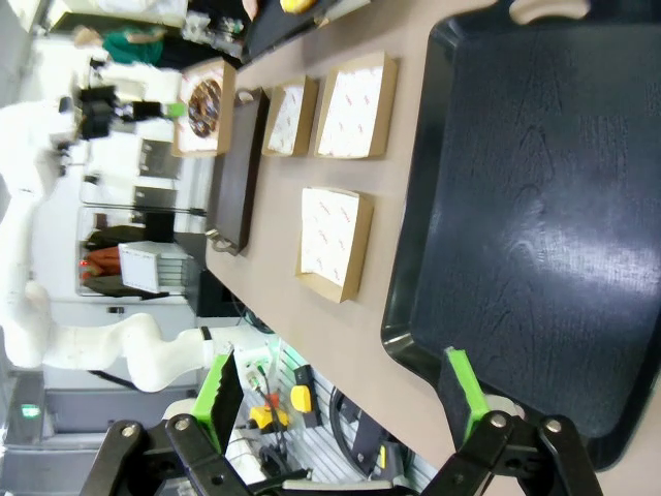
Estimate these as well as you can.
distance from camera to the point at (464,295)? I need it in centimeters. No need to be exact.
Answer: About 35 centimeters.
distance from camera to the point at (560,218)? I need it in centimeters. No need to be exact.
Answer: About 27 centimeters.
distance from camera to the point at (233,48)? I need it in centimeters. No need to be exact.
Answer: About 253 centimeters.
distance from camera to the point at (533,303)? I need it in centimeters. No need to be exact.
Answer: About 29 centimeters.
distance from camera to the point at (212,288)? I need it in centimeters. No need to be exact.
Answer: About 165 centimeters.
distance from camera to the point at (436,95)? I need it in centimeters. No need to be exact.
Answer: About 37 centimeters.
